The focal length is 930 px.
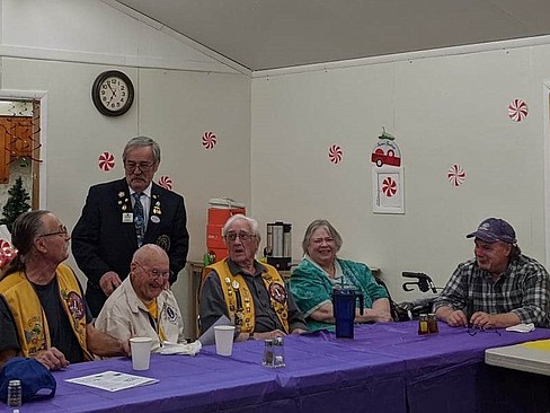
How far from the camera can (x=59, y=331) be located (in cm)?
337

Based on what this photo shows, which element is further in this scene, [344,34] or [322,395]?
[344,34]

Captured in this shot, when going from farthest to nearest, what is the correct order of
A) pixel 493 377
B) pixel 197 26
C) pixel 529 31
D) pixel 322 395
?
pixel 197 26 > pixel 529 31 > pixel 493 377 > pixel 322 395

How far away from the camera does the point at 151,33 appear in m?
6.18

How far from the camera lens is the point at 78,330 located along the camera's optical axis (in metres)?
3.40

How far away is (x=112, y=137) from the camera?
6.02 metres

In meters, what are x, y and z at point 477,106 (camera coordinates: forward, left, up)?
(5.43, -1.16, 0.57)

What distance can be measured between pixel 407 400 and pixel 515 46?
2.69 metres

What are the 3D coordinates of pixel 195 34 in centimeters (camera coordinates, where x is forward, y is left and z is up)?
(623, 53, 115)

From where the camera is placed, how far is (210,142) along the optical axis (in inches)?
253

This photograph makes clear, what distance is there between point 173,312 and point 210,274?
1.10 feet

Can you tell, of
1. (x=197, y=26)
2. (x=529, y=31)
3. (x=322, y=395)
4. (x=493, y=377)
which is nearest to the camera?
(x=322, y=395)

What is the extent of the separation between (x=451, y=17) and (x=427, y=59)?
471mm

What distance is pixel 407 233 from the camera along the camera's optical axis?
18.9 feet

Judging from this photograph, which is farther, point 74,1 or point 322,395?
point 74,1

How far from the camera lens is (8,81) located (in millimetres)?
5593

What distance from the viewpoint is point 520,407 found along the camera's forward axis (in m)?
3.63

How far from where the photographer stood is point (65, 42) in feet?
19.1

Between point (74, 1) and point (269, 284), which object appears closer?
point (269, 284)

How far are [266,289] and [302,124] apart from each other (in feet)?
7.91

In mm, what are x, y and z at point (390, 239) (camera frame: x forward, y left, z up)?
(5843, -713, -206)

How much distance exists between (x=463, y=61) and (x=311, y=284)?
1879 millimetres

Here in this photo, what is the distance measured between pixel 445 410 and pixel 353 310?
51 cm
